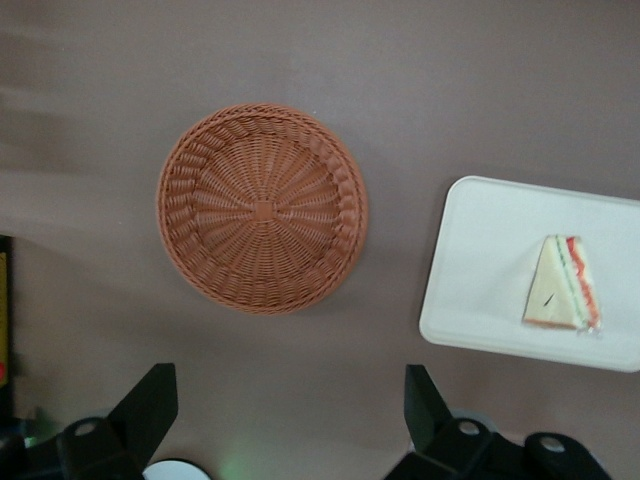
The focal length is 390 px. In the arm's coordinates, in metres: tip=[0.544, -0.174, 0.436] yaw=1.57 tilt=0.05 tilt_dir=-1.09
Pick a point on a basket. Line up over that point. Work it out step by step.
Basket: at (263, 208)
Going straight down, the gripper lands at: (324, 227)
Error right in the image ≈ -0.090 m
Error up in the image ≈ 0.028 m
Image right, in the arm's axes = (cos(yaw), sin(yaw)) = (cos(1.57), sin(1.57)) = (0.001, 1.000)
Image up, in the arm's axes = (-sin(yaw), cos(yaw)) = (-1.000, 0.001)
Move = error right * image right + error up * image up = -0.090 * (0.001, 1.000) + 0.028 * (-1.000, 0.001) = (-0.028, -0.090) m
Goal = tip + move = (0.544, -0.174) + (-0.028, -0.090) = (0.516, -0.264) m
Distance to move = sqrt((-0.028)^2 + (-0.090)^2) = 0.094 m
Lined up to begin with (within 0.02 m)? 0.094 >= 0.02, so no
